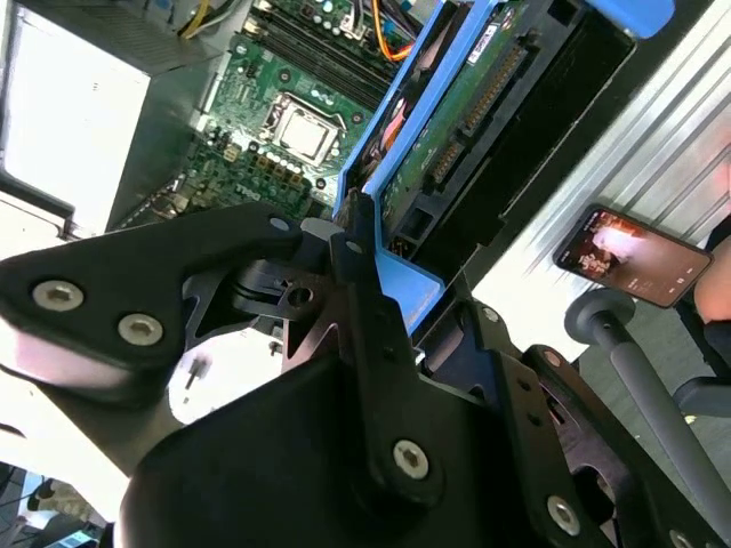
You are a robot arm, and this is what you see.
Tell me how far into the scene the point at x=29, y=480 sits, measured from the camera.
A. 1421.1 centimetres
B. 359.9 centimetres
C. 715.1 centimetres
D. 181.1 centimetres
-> D
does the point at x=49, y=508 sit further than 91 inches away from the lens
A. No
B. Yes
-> A
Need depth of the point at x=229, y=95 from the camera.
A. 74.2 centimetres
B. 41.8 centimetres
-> B
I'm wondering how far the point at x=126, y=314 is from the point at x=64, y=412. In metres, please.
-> 0.016 metres.
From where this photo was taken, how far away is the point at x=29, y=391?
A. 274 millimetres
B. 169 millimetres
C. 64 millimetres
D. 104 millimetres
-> C
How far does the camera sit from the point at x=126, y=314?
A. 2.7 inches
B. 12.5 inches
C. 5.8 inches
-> A
